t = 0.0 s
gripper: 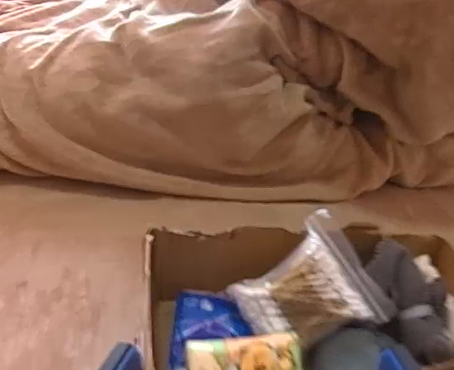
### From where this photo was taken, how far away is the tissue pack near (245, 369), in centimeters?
It's roughly 17.4 cm from the lens.

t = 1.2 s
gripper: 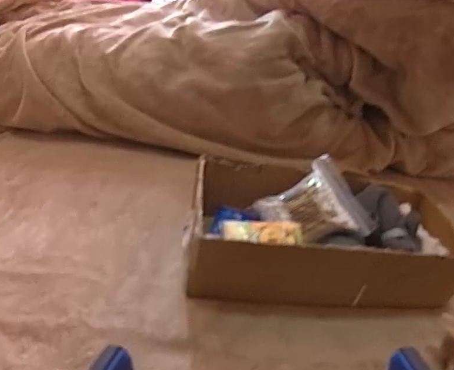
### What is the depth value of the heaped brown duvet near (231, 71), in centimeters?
I'd say 47.6 cm.

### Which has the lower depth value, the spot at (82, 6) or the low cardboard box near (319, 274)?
The low cardboard box near (319, 274) is in front.

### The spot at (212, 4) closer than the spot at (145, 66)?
No

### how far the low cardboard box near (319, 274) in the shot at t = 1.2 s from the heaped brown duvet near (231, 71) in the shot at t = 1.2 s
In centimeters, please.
It's about 31.5 cm.

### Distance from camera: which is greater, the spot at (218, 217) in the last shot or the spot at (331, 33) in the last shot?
That would be the spot at (331, 33) in the last shot.

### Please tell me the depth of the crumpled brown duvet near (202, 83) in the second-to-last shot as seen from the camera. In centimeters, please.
The camera is 35.9 cm from the crumpled brown duvet near (202, 83) in the second-to-last shot.

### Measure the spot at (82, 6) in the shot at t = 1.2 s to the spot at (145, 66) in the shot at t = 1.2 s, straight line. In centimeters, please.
Around 45.3 cm.

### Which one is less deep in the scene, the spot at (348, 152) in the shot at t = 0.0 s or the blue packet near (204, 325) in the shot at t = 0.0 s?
That would be the blue packet near (204, 325) in the shot at t = 0.0 s.

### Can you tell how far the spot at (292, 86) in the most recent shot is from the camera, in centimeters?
That's 49.0 cm.

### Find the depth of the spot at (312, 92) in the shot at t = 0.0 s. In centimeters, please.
About 41.8 cm from the camera.

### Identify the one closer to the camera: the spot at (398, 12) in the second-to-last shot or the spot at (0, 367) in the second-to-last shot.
Closer: the spot at (0, 367) in the second-to-last shot

